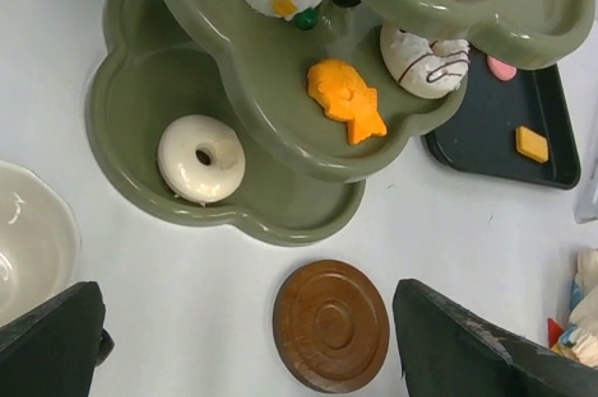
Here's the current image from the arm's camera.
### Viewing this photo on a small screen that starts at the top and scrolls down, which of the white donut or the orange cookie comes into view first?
the orange cookie

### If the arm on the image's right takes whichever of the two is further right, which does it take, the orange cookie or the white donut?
the orange cookie

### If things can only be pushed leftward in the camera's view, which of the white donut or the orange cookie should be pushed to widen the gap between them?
the white donut

